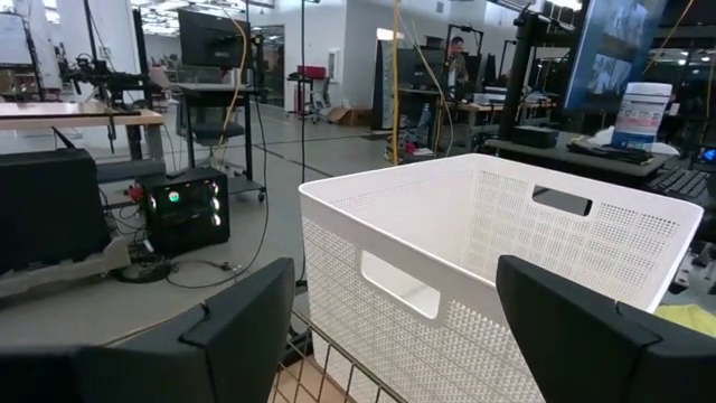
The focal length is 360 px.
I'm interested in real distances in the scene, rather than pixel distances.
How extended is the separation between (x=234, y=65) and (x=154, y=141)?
2.804 feet

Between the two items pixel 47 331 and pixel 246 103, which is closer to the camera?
pixel 47 331

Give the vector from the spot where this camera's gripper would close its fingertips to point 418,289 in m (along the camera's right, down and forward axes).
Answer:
(0.083, 0.115, 0.470)

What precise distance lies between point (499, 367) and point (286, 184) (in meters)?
3.80

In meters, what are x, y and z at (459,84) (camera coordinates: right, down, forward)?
(1.352, -1.662, 4.976)

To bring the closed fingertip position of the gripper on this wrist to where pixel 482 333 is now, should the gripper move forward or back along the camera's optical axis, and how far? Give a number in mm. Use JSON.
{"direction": "forward", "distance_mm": 125}

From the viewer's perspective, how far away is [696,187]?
101.0 cm

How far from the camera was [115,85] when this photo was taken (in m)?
2.27

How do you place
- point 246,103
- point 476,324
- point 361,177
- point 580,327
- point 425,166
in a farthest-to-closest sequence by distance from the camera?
point 246,103
point 425,166
point 361,177
point 476,324
point 580,327

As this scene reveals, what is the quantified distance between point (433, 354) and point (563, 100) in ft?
3.23

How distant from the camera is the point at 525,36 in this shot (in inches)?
46.01

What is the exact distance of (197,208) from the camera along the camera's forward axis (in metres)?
2.45

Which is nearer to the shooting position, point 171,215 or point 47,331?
point 47,331

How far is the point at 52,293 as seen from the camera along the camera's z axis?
1.93 metres

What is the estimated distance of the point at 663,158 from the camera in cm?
112.0

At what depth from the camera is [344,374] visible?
1.276ft

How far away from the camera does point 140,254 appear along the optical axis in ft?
7.50

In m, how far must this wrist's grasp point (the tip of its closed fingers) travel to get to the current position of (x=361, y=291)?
0.22

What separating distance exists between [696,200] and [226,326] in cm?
121.8

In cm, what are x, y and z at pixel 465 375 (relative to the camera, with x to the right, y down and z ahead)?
(7.4, 12.0, 25.4)

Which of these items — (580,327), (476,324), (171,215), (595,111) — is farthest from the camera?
(171,215)

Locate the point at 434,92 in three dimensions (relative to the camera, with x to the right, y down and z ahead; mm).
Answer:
(1006, -1543, 4949)

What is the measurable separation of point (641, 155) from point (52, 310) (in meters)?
2.59

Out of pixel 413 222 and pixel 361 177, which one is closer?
pixel 361 177

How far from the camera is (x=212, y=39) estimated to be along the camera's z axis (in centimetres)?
269.8

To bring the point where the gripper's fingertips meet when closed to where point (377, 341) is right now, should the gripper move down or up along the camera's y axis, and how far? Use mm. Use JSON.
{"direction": "down", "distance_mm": 103}

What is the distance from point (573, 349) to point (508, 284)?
2.8cm
